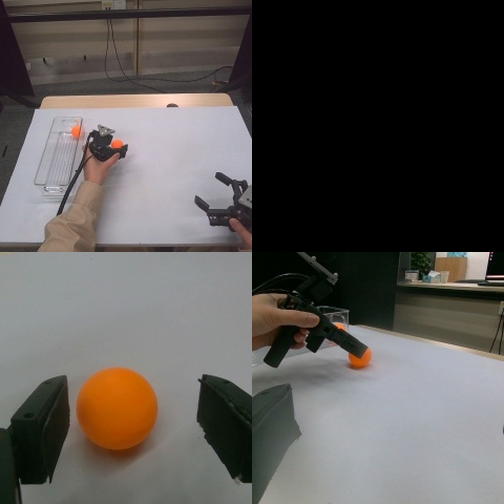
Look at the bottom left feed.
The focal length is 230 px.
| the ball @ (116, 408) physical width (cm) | 3.8 |
